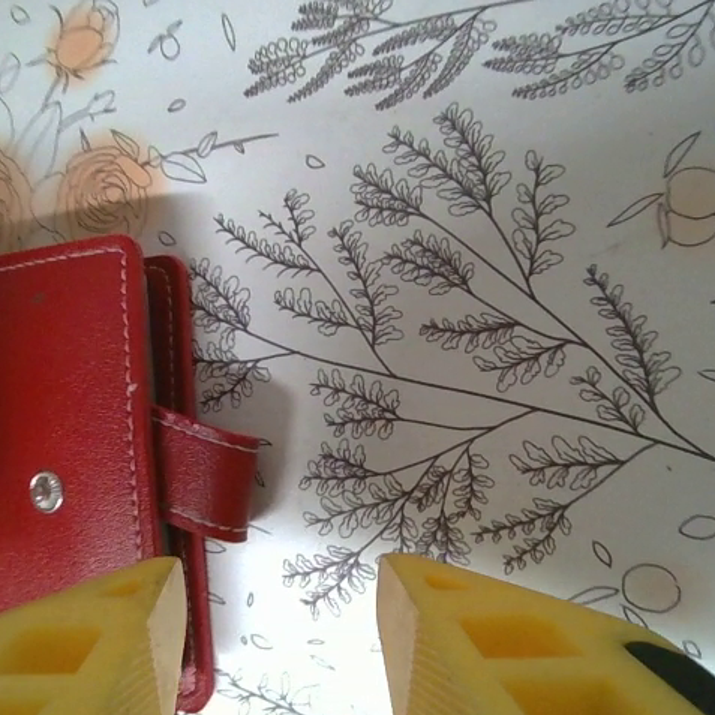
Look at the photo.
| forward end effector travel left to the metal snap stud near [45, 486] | 3.3 centimeters |
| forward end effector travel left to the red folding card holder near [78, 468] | 3.1 centimeters |
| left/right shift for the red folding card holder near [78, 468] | 4.2 centimeters to the left |
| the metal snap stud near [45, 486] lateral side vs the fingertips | left |
